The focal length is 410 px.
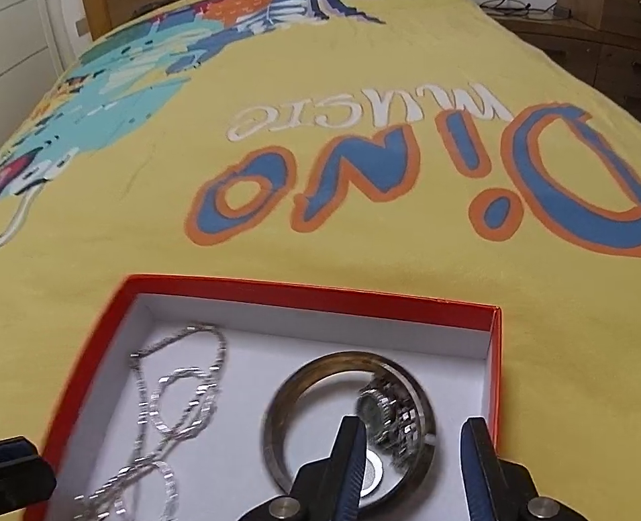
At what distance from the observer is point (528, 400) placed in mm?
159

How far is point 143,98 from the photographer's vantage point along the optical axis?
0.657 metres

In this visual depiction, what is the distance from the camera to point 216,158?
0.377 metres

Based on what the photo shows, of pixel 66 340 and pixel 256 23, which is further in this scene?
pixel 256 23

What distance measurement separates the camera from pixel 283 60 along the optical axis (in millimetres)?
622

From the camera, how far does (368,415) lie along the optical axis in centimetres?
17.1

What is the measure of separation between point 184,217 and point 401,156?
0.173 meters

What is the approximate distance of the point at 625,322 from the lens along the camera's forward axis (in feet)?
0.567

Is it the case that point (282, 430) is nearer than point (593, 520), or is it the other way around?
point (593, 520)

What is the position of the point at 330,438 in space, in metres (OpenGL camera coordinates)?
(0.002, -0.079, -0.173)

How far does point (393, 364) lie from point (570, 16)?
1764 millimetres

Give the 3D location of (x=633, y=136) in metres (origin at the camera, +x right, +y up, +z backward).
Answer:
(0.312, 0.146, -0.328)

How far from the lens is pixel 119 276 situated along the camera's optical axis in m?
0.281

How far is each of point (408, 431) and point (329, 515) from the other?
0.317 ft

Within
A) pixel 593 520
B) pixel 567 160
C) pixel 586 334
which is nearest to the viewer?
pixel 593 520

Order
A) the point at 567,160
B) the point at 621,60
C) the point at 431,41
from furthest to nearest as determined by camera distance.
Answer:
the point at 621,60 → the point at 431,41 → the point at 567,160

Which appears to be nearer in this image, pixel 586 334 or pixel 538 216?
pixel 586 334

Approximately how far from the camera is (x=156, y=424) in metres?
0.198

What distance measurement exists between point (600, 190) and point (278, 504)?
0.299 metres

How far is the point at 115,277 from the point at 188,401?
0.130 meters

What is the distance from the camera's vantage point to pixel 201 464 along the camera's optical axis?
17.7 cm

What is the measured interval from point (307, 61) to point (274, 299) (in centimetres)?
51.7

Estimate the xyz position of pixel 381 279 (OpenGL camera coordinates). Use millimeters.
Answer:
(34, -11, -228)
